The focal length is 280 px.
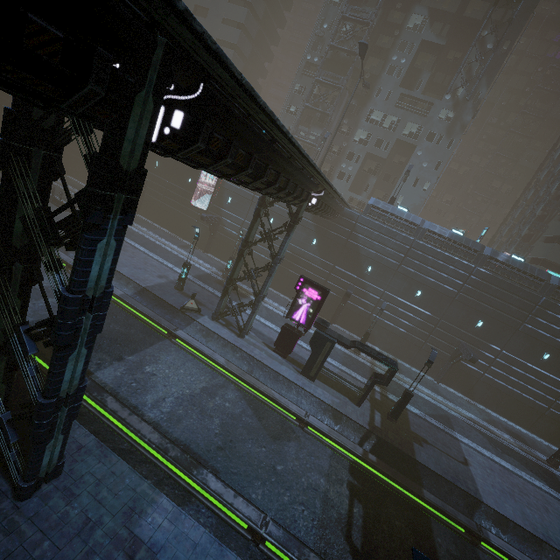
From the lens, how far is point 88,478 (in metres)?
8.96

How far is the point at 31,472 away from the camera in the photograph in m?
7.61

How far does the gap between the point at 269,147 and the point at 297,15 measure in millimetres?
84537

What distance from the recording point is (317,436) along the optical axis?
1611 centimetres

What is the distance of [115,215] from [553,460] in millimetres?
34558

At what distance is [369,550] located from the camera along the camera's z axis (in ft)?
38.4

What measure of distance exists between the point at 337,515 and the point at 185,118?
1607 centimetres

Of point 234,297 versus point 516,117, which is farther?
point 516,117

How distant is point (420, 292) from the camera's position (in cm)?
2858

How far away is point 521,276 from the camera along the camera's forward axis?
26203 mm

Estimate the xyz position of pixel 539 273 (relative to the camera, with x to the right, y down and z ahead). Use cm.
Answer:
(2387, -60, 2577)

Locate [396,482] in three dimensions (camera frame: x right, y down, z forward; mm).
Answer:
(6349, 11010, 15219)

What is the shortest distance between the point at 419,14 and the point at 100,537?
56.4 m

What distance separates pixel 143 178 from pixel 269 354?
16.2m

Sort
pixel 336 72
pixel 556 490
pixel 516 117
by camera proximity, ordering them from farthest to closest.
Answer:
pixel 516 117
pixel 336 72
pixel 556 490

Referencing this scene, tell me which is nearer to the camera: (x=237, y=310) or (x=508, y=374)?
(x=237, y=310)

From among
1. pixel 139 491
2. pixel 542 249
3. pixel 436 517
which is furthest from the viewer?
pixel 542 249

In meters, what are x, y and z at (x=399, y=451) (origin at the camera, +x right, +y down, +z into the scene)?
(7.14, 10.22, 16.73)

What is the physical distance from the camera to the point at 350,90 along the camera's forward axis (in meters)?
41.8

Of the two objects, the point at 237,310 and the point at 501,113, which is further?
the point at 501,113

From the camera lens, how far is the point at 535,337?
85.0ft

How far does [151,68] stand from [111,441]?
499 inches

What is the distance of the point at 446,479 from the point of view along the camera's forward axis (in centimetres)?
1609
